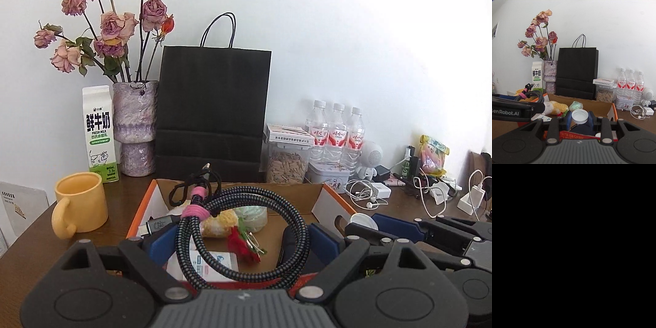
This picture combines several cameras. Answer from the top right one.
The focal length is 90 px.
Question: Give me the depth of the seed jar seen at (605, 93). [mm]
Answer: In camera coordinates, the seed jar seen at (605, 93) has a depth of 506 mm.

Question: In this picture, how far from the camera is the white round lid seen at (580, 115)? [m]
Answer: In camera coordinates, the white round lid seen at (580, 115) has a depth of 0.120 m.

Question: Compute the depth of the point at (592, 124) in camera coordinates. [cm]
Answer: Relative to the camera, the point at (592, 124) sits at a depth of 9.1 cm.

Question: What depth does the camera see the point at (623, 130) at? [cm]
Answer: The distance from the camera to the point at (623, 130) is 6.1 cm.

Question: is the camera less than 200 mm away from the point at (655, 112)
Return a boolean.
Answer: False

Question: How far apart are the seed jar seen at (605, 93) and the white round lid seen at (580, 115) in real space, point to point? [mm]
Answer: distance from the seed jar seen at (605, 93) to the white round lid seen at (580, 115) is roughly 422 mm

